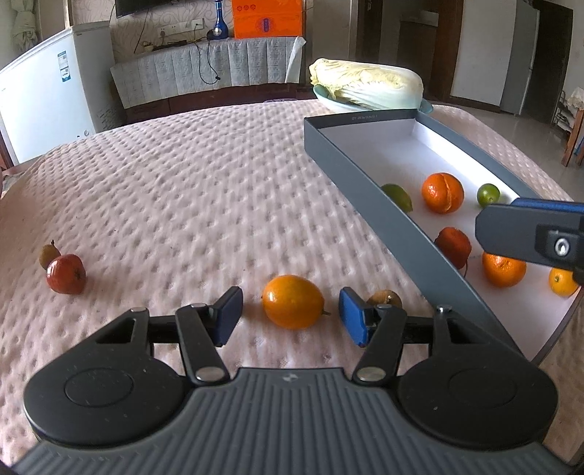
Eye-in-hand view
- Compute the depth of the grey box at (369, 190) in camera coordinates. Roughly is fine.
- That's 20 centimeters.
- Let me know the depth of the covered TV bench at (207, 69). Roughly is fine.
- Estimated at 138 centimeters.
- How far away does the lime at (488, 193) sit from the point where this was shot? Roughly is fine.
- The camera is 22 centimeters from the lime at (488, 193).
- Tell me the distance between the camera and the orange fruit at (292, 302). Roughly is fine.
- That's 14 centimeters.
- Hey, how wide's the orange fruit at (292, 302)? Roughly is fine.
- About 4 centimeters across.
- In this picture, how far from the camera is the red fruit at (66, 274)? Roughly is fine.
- Approximately 15 centimeters.
